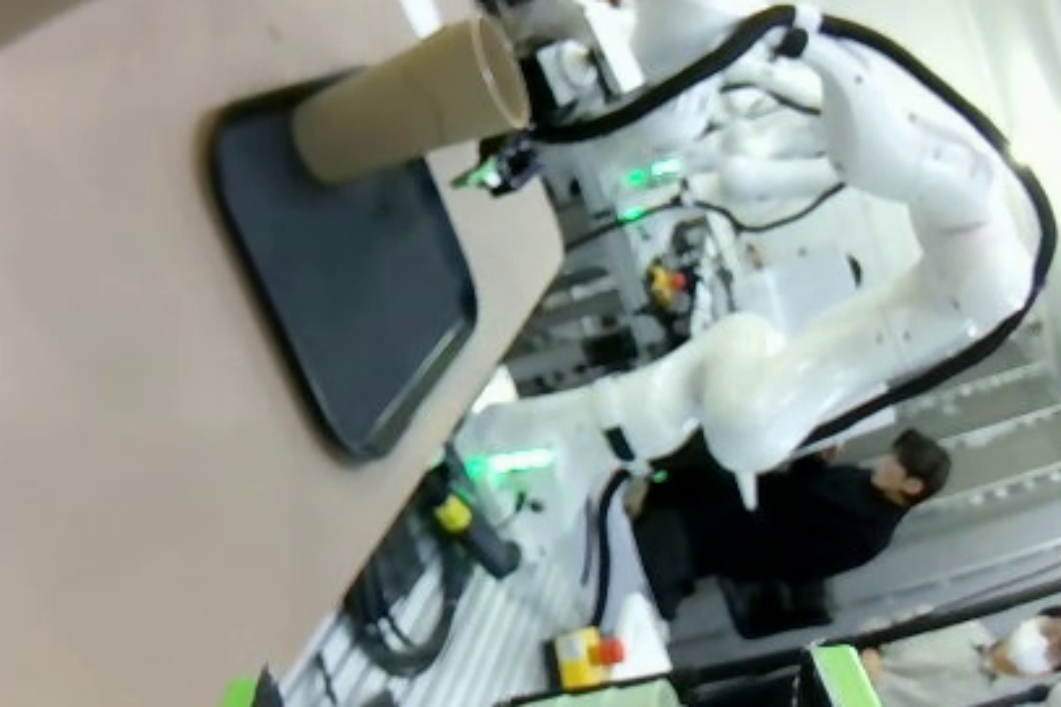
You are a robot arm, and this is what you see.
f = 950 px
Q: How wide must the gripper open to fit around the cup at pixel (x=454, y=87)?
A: Roughly 2.8 inches
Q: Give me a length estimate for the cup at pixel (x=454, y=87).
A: Roughly 6.7 inches
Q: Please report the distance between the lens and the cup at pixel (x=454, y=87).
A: Roughly 24.5 inches
